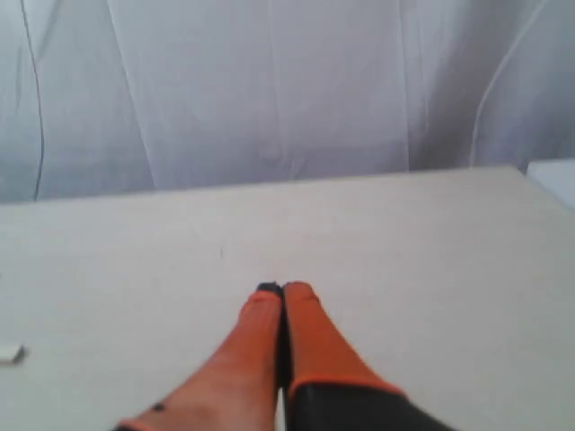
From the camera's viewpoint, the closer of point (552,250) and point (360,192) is point (552,250).
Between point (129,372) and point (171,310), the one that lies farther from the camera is point (171,310).
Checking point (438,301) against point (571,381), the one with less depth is point (571,381).
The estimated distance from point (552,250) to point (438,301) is 16.4 centimetres.
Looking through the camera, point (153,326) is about 43.2 centimetres away.
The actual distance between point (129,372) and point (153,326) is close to 5.4 centimetres.
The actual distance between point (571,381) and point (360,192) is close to 36.5 centimetres.
